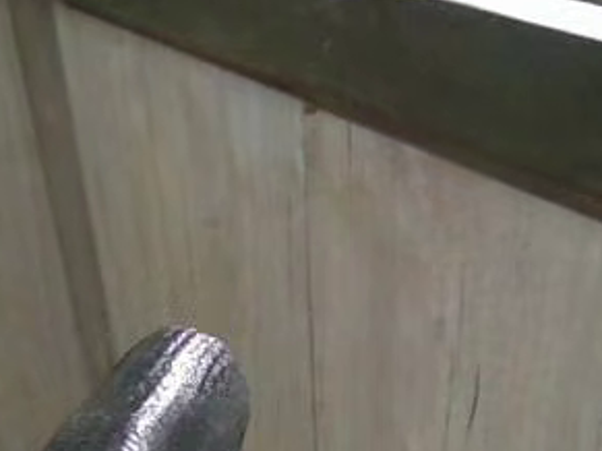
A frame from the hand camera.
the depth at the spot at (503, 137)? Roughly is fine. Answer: Around 0.43 metres.
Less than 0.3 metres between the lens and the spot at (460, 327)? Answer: No.
